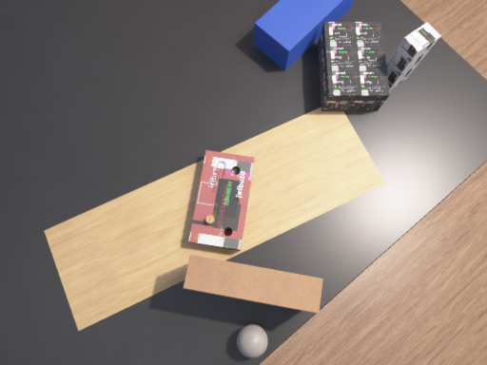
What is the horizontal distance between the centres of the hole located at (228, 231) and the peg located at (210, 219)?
About 4.1 centimeters.

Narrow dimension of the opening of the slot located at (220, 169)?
About 1.7 centimeters.

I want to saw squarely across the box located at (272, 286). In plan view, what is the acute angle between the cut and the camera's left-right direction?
About 80 degrees.

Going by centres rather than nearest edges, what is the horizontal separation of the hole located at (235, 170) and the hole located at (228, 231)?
About 12.5 centimeters.

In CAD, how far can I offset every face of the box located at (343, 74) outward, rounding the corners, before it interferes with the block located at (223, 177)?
About 19.0 centimeters.

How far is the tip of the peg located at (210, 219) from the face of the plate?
About 1.2 centimeters.

